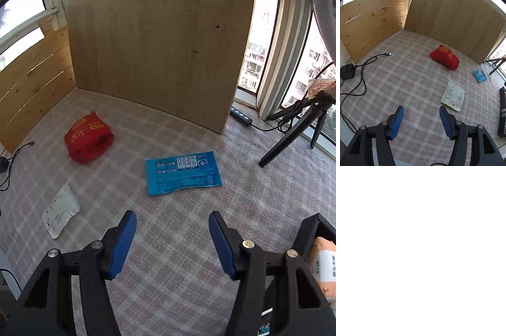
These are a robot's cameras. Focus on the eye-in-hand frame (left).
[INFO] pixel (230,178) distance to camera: 26.0 cm.
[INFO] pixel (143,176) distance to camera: 27.6 cm.
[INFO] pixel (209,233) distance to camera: 21.9 cm.
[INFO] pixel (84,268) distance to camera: 5.5 cm.
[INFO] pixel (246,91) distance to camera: 34.7 cm.
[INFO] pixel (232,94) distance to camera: 23.8 cm.
